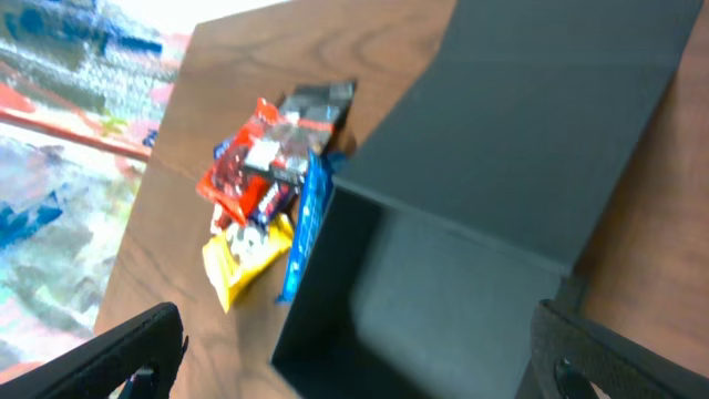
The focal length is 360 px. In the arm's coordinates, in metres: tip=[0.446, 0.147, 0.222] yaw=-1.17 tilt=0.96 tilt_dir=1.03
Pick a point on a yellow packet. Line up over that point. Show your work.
Yellow packet: at (242, 249)
Where the gripper would land: (553, 316)
Offset right in the image ≈ -0.355 m
Offset up in the image ≈ 0.080 m
Image right, in the arm's axes = (cos(yaw), sin(yaw)) = (cos(-1.17), sin(-1.17)) = (0.390, -0.921)
Image up, in the arm's axes = (-sin(yaw), cos(yaw)) = (0.921, 0.390)
Move = offset right · image right + offset up · image up = -0.355 · (0.390, -0.921) + 0.080 · (0.921, 0.390) = (-0.065, 0.358) m
Goal = tip + move = (0.446, 0.147) + (-0.065, 0.358) = (0.381, 0.505) m
Length of the move = √((-0.065)² + 0.358²) = 0.364 m
Lined up already (within 0.02 m)? 0.364 ≥ 0.02, so no
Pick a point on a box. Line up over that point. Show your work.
Box: at (476, 182)
Where the gripper would land: (553, 316)
Offset right in the image ≈ -0.023 m
Offset up in the image ≈ 0.092 m
Image right, in the arm's axes = (cos(yaw), sin(yaw)) = (cos(-1.17), sin(-1.17)) = (0.390, -0.921)
Image up, in the arm's axes = (-sin(yaw), cos(yaw)) = (0.921, 0.390)
Move = offset right · image right + offset up · image up = -0.023 · (0.390, -0.921) + 0.092 · (0.921, 0.390) = (0.076, 0.057) m
Goal = tip + move = (0.446, 0.147) + (0.076, 0.057) = (0.522, 0.204) m
Length of the move = √(0.076² + 0.057²) = 0.095 m
Lined up already (within 0.02 m)? 0.095 ≥ 0.02, so no
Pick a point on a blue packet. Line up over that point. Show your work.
Blue packet: at (316, 192)
Where the gripper would land: (553, 316)
Offset right in the image ≈ -0.206 m
Offset up in the image ≈ 0.126 m
Image right, in the arm's axes = (cos(yaw), sin(yaw)) = (cos(-1.17), sin(-1.17)) = (0.390, -0.921)
Image up, in the arm's axes = (-sin(yaw), cos(yaw)) = (0.921, 0.390)
Move = offset right · image right + offset up · image up = -0.206 · (0.390, -0.921) + 0.126 · (0.921, 0.390) = (0.036, 0.239) m
Goal = tip + move = (0.446, 0.147) + (0.036, 0.239) = (0.482, 0.386) m
Length of the move = √(0.036² + 0.239²) = 0.242 m
Lined up already (within 0.02 m)? 0.242 ≥ 0.02, so no
